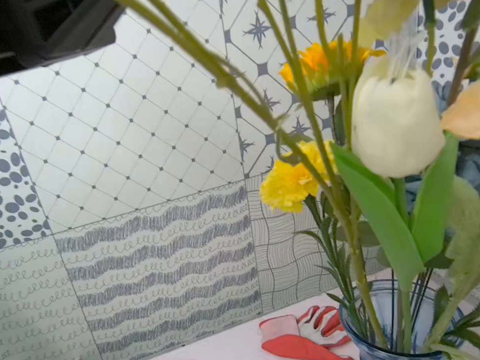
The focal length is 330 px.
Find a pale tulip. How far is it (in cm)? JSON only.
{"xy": [395, 125], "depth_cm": 14.8}
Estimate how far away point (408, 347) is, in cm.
27.1
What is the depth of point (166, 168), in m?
0.58
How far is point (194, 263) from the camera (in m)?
0.65
